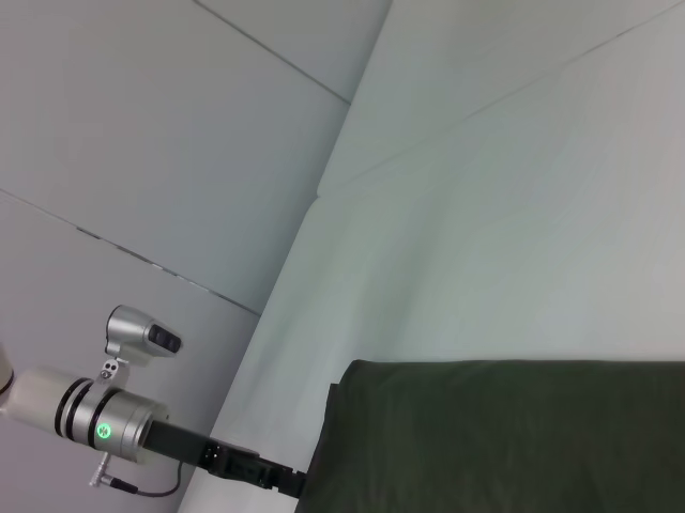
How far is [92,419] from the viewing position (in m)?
0.542

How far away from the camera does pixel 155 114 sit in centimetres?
103.9

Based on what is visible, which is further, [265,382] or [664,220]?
[265,382]

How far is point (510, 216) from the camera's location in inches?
21.21

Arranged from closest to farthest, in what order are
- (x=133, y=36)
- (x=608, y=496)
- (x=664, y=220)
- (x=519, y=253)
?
1. (x=608, y=496)
2. (x=664, y=220)
3. (x=519, y=253)
4. (x=133, y=36)

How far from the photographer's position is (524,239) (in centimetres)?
50.5

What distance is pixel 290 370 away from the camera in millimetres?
808

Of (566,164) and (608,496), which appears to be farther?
(566,164)

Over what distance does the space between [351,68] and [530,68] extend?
611 mm

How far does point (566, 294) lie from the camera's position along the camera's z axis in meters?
0.435

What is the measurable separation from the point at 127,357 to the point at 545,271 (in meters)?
0.394

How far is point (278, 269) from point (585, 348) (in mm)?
766

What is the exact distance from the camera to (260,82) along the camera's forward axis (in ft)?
3.665

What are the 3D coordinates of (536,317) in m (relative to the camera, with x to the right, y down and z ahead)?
(0.130, 0.040, 0.449)

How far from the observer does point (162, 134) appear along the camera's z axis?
1042 mm

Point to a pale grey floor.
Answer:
(130,128)

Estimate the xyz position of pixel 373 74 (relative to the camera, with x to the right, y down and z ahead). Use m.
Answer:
(0.041, -0.319, 1.118)

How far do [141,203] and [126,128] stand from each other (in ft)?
0.388
